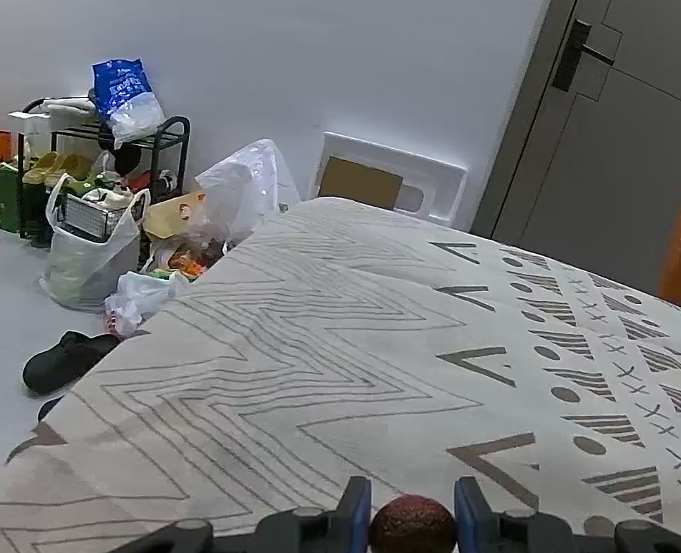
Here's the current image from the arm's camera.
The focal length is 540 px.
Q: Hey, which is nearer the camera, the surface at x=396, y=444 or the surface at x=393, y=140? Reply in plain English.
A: In the comparison between the surface at x=396, y=444 and the surface at x=393, y=140, the closer to the camera is the surface at x=396, y=444.
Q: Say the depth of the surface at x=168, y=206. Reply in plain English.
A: From the viewpoint of this photo, the surface at x=168, y=206 is 1.61 m away.
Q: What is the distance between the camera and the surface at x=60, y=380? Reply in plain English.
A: The camera's distance to the surface at x=60, y=380 comes out to 1.19 m.
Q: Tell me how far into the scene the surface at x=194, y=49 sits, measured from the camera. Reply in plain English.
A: In this image, the depth of the surface at x=194, y=49 is roughly 1.63 m.
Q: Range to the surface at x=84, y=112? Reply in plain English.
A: The camera is separated from the surface at x=84, y=112 by 1.60 m.
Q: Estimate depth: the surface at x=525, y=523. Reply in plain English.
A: Looking through the camera, the surface at x=525, y=523 is about 0.09 m away.
